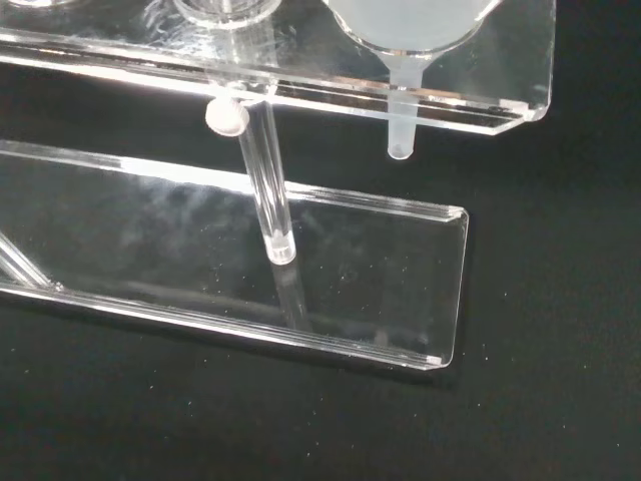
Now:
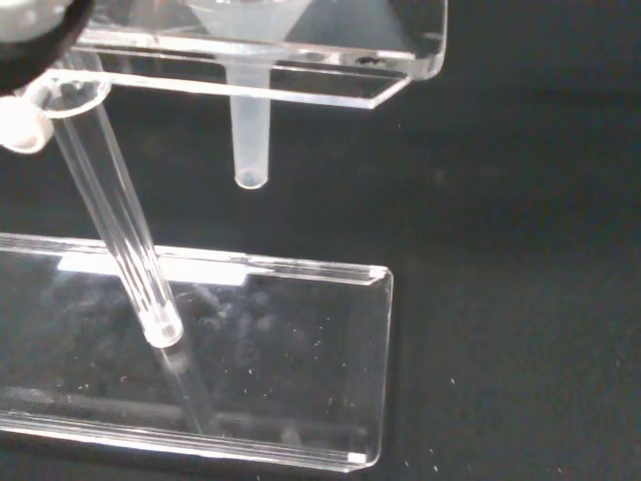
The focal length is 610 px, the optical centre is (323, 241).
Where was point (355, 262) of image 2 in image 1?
[435, 201]
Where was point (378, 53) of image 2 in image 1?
[500, 101]
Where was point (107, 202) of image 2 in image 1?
[261, 160]
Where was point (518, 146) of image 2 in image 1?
[591, 98]
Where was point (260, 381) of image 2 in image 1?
[358, 295]
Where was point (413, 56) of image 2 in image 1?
[526, 105]
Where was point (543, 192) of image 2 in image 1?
[609, 144]
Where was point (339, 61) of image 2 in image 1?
[471, 105]
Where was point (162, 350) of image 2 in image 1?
[280, 266]
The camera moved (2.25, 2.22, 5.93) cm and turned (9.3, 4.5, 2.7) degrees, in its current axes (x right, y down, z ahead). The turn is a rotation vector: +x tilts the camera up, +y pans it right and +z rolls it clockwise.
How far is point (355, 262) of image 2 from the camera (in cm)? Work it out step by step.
Match in image 1: (435, 201)
Lens distortion: small
Without the rotation = (435, 201) rotated by (-9.3, -4.5, -2.7) degrees = (387, 296)
Disparity in y = 296 − 262 = 34 px
Pixels from centre = 296 − 241 = 55 px
Depth = (focal length × move down − pixels from centre × move ahead) ÷ disparity = (610 × 2.22 − 55 × 5.93) ÷ 34 = (1354.2 − 326.15) ÷ 34 = 1028.05 ÷ 34 = 30.2 cm
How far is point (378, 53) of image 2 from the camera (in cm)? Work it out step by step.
Match in image 1: (500, 101)
Lens distortion: small
Without the rotation = (500, 101) rotated by (-9.3, -4.5, -2.7) degrees = (441, 197)
Disparity in y = 197 − 53 = 144 px
Pixels from centre = 197 − 241 = -44 px
Depth = (focal length × move down − pixels from centre × move ahead) ÷ disparity = (610 × 2.22 − (-44) × 5.93) ÷ 144 = (1354.2 − (-260.92)) ÷ 144 = 1615.12 ÷ 144 = 11.2 cm
